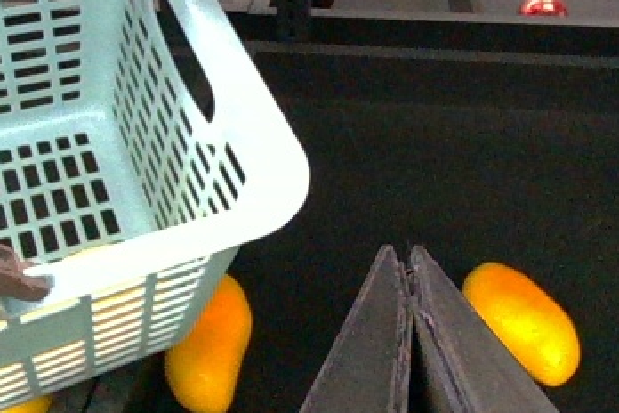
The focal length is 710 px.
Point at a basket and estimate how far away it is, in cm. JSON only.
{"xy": [265, 178], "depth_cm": 31.0}
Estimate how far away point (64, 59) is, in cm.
51.4
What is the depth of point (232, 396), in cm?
55.0
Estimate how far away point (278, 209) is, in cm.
29.4
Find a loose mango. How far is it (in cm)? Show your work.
Location: (523, 323)
Edge pixels: (480, 265), (573, 373)
Apparent size = √((573 − 480)² + (373 − 265)²) = 143 px
Physical size ≈ 11.2 cm
Depth = focal length × physical size ÷ apparent size = 710 × 11.2 ÷ 143 = 55.6 cm
